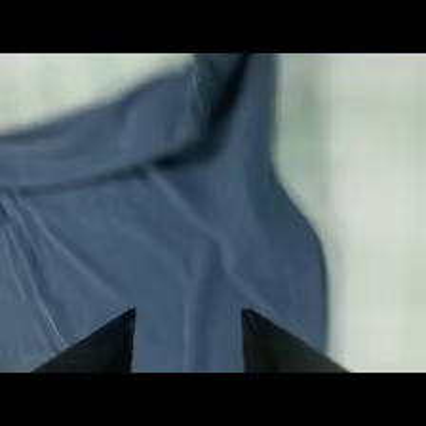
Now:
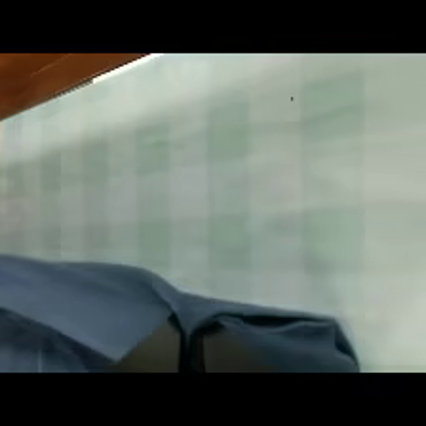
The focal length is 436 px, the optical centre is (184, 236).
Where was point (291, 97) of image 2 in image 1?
out of view
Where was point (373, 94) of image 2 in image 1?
out of view
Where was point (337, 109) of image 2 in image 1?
out of view
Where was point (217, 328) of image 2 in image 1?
on the gripper
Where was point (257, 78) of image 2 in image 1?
out of view
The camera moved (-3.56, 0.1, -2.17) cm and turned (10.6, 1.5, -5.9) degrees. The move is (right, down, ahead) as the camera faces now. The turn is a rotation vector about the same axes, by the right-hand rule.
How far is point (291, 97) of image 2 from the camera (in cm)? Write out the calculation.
In image 1: out of view, so can't triangulate
Depth by eye ≈ 28.4 cm
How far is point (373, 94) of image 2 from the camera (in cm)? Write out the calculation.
In image 1: out of view, so can't triangulate
Depth by eye ≈ 25.1 cm
